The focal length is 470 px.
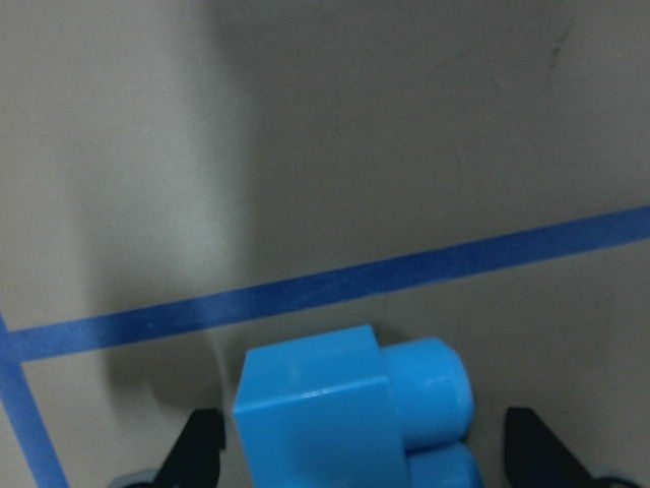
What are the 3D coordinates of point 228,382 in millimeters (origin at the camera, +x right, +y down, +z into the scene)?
(-30, 42, 143)

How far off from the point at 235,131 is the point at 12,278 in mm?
76

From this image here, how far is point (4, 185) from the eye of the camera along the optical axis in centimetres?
12.7

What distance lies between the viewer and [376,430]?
0.111 metres

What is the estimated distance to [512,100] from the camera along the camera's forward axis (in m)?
0.126

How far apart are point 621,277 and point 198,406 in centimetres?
13.3

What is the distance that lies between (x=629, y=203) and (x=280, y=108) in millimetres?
102

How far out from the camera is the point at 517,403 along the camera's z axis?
14.9cm

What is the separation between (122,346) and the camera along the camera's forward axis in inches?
5.48

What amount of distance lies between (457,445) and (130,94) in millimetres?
128

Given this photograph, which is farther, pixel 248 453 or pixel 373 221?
pixel 373 221

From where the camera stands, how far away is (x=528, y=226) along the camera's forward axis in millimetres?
135

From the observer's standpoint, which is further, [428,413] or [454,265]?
[454,265]

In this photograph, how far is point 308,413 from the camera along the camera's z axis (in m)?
0.110

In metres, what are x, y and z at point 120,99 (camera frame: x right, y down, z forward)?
(-0.054, -0.038, 0.122)

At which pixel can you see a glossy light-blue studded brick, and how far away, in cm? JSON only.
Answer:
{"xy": [325, 406], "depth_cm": 11.0}

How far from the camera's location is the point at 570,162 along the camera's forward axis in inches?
5.15
